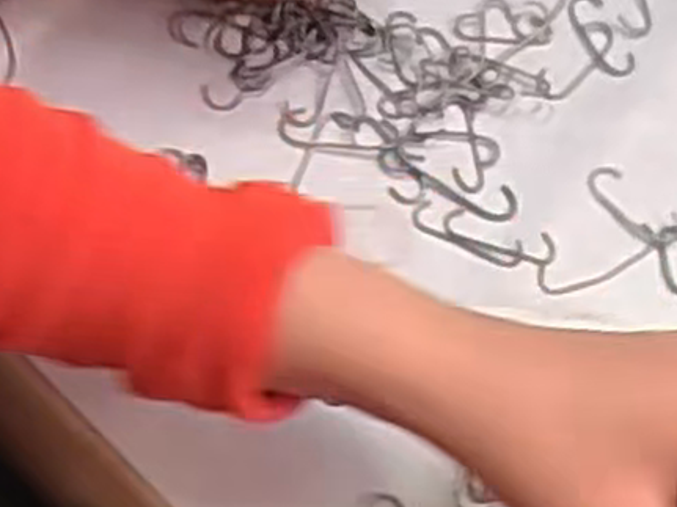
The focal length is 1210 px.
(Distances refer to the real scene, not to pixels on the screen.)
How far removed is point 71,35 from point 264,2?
0.265 feet

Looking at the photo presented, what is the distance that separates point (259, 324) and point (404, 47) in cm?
19.7

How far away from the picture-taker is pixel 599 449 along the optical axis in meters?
0.326

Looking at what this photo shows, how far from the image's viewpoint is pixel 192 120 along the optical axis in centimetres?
49.0

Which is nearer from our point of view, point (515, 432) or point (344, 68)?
point (515, 432)

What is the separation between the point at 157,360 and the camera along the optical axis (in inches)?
13.82

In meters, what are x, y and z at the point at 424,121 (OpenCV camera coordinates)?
(0.035, -0.053, 0.486)

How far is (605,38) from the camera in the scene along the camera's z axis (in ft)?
1.639

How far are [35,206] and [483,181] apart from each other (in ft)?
0.654

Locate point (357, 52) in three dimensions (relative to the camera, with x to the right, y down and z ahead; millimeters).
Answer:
(8, -82, 497)

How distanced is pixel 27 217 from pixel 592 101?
24.9 cm

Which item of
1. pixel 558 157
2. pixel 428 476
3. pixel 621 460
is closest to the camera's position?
pixel 621 460

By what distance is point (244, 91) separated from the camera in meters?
0.491

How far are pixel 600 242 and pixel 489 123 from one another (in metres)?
0.066

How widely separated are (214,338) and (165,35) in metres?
0.198

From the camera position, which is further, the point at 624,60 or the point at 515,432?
the point at 624,60

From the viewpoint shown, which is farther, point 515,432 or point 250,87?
point 250,87

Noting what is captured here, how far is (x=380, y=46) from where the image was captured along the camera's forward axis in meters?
0.497

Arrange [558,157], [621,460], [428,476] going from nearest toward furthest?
[621,460] < [428,476] < [558,157]

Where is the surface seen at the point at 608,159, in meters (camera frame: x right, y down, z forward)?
(0.107, -0.037, 0.479)

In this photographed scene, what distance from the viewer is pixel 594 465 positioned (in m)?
0.327

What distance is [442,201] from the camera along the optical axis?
0.475 metres

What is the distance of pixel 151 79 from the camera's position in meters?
0.496
